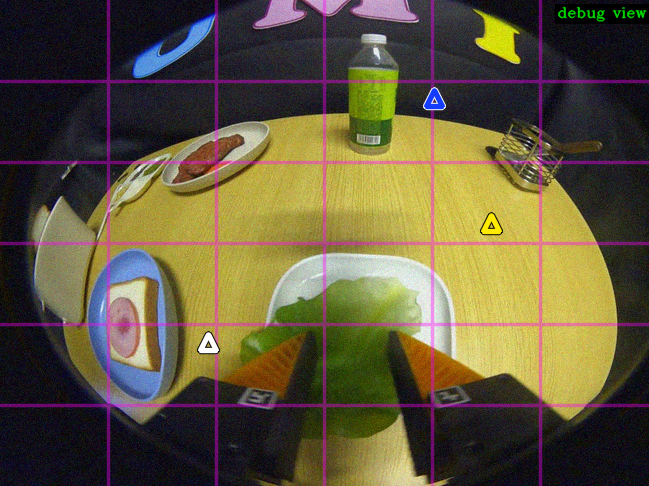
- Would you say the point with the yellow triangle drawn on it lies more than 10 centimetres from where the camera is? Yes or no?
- yes
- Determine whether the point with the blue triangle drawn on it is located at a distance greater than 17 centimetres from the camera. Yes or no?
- yes
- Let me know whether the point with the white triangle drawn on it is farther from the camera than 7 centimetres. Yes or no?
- yes
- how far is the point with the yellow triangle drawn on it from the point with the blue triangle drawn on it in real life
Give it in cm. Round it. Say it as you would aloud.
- forty-four centimetres
